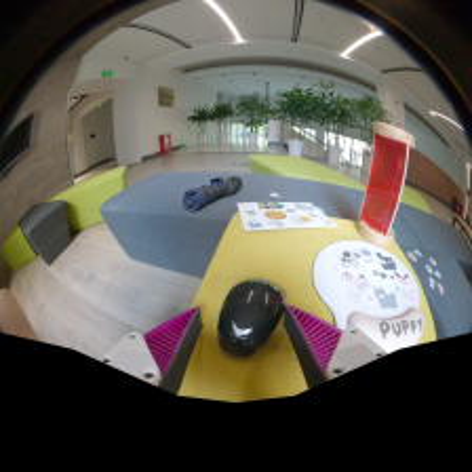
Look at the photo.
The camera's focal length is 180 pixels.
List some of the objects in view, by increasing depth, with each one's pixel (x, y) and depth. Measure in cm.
1. black computer mouse: [251, 310], 15.1 cm
2. white sticker sheet: [253, 215], 40.6 cm
3. green bench: [260, 163], 115.7 cm
4. green potted plant: [336, 112], 286.0 cm
5. green potted plant: [293, 106], 294.2 cm
6. red fire extinguisher box: [163, 140], 447.2 cm
7. green potted plant: [251, 110], 510.7 cm
8. green potted plant: [220, 112], 526.4 cm
9. green potted plant: [201, 114], 534.8 cm

